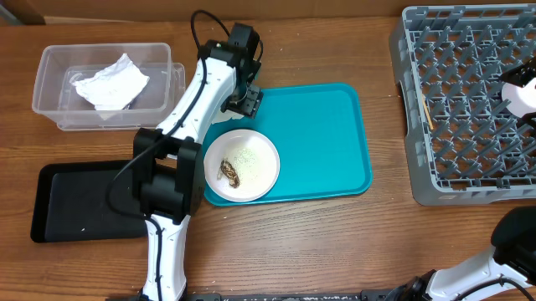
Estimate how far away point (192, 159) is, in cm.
51.2
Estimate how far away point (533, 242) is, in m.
0.451
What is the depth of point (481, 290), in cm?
57.3
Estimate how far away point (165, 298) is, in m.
0.657
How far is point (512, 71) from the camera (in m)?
0.652
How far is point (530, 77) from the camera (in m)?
0.606
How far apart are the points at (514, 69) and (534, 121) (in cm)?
10.6
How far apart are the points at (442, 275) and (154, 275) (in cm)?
49.2
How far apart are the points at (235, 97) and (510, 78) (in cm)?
49.1
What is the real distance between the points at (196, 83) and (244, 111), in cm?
23.7
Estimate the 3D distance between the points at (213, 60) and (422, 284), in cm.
54.8
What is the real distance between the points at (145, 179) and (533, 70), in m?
0.616
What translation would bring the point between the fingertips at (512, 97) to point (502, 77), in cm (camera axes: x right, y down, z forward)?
-3.6, -3.1, -2.7
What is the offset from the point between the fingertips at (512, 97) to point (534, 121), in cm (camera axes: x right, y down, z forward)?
3.1, 4.5, -1.2
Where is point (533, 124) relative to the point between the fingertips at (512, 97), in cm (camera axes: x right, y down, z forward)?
2.8, 5.0, -1.5
